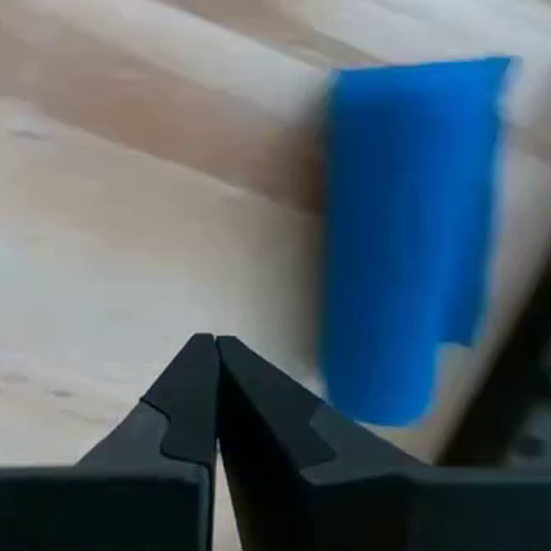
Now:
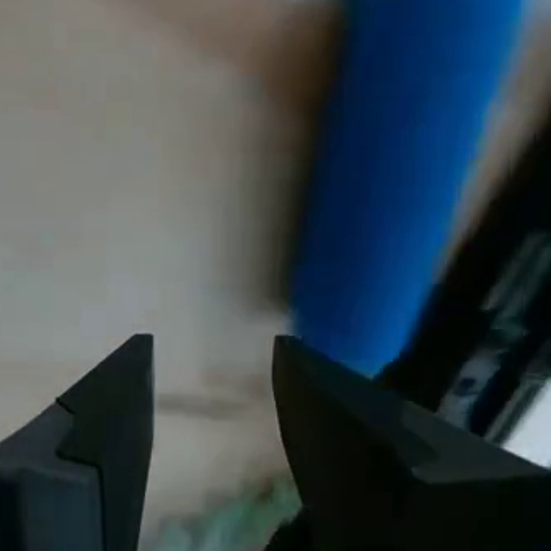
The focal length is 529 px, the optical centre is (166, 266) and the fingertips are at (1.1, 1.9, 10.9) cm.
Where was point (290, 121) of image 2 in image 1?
[294, 217]
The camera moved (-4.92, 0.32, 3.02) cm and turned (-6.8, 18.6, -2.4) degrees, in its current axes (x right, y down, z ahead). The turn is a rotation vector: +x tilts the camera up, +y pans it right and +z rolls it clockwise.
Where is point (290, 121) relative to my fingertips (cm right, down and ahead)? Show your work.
Match in image 1: (294, 217)
Lens distortion: small
With the camera's turn undone = (294, 217) rotated by (6.8, -18.6, 2.4) degrees = (124, 156)
Shift in x = 124 - 290 = -166 px
Pixels from centre = 124 - 166 = -42 px
Depth = (focal length * move right - pixels from centre * move ahead) / shift = (529 * (-4.92) - (-42) * 3.02) / (-166) = (-2602.68 - (-126.84)) / (-166) = -2475.84 / (-166) = 14.9 cm
Right of the camera = (x - centre x) * depth / focal length = (290 - 166) * 14.9 / 529 = 3.5 cm
Down from the camera = (y - centre y) * depth / focal length = (121 - 266) * 14.9 / 529 = -4.1 cm
Offset = (right, down, depth) - fingertips = (3.5, -4.1, 14.9) - (1.1, 1.9, 10.9) = (2.4, -6.0, 4.0) cm
Would closing now pinch that exact spot? no
